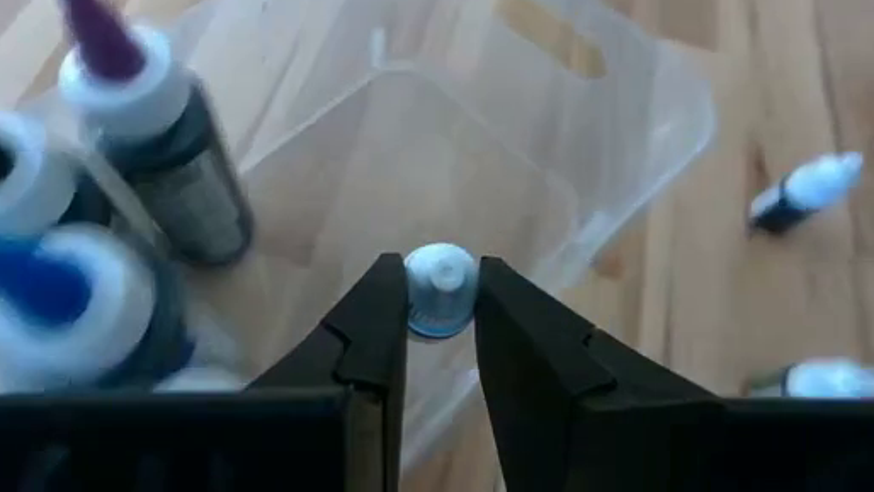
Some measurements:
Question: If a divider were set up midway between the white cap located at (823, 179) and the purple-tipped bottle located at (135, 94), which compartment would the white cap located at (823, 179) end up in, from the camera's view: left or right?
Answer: right

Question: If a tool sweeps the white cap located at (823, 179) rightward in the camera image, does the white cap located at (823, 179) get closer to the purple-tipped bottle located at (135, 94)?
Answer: no

